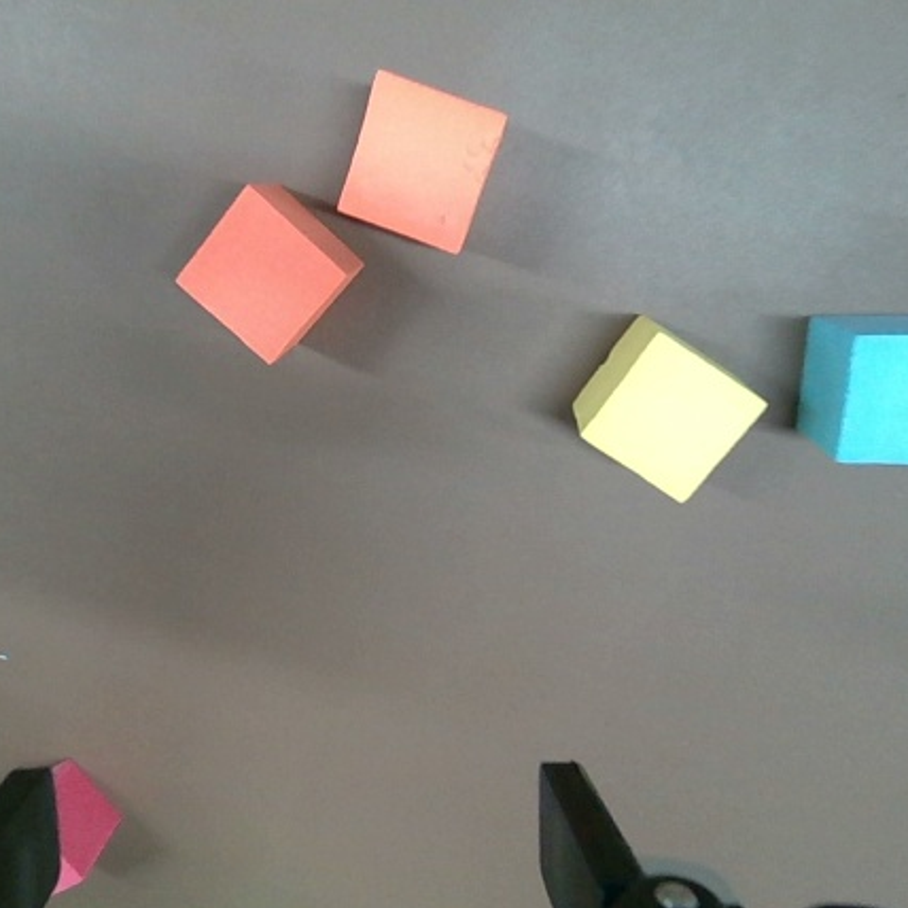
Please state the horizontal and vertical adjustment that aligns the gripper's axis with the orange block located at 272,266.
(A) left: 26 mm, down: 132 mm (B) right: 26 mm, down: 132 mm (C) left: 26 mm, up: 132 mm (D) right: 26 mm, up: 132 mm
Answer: (C) left: 26 mm, up: 132 mm
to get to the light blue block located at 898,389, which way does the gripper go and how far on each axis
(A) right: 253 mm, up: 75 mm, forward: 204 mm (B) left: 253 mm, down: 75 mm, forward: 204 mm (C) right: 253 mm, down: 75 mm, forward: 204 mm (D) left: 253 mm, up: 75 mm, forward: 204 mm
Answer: (A) right: 253 mm, up: 75 mm, forward: 204 mm
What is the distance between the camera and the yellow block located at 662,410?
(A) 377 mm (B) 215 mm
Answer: (A) 377 mm
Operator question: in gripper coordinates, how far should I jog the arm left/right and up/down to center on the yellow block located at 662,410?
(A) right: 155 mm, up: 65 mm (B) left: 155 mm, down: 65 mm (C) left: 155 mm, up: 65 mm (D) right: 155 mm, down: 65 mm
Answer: (A) right: 155 mm, up: 65 mm
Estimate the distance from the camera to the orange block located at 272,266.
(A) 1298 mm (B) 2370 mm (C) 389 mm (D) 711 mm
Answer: (C) 389 mm
